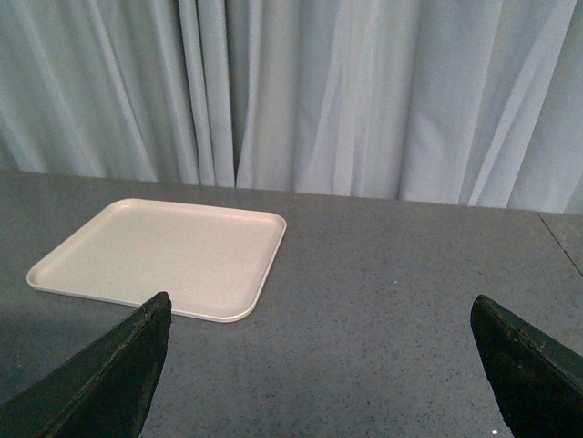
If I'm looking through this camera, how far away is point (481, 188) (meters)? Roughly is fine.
0.59 meters
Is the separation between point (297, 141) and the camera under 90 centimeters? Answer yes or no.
yes
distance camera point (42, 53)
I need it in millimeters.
608 millimeters
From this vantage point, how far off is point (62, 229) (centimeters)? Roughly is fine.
58 centimeters
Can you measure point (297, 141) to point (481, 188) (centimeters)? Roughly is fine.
31 centimeters
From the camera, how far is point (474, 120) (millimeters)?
519 millimeters
